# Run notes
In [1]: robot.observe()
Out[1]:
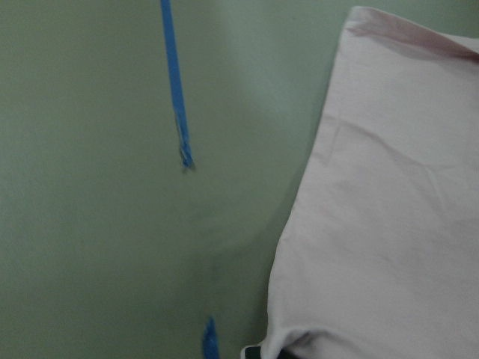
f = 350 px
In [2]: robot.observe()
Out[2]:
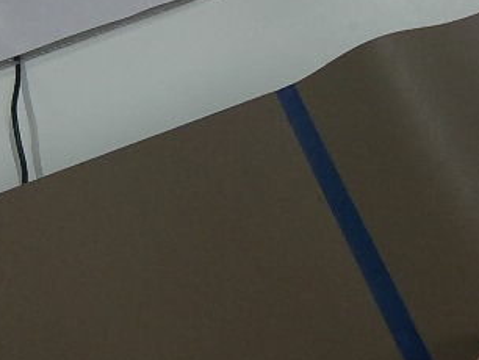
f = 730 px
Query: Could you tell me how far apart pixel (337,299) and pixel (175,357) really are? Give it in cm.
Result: 7.1 cm
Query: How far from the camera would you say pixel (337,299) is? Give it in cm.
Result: 30.4 cm
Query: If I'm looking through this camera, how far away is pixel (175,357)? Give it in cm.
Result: 30.3 cm
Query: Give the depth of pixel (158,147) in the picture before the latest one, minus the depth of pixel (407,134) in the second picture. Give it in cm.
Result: -5.2 cm
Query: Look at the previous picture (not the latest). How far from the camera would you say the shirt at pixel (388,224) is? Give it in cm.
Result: 24.2 cm
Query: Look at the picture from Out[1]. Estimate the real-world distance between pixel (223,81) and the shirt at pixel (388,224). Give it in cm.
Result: 18.0 cm
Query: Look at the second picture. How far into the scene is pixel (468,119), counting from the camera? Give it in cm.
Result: 33.4 cm
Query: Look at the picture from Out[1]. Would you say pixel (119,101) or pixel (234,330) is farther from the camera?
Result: Pixel (119,101)
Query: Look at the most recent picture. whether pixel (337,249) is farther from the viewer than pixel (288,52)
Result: No
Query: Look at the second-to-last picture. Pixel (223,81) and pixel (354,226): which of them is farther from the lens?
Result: Pixel (223,81)
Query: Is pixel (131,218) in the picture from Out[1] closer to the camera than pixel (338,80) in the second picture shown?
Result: Yes
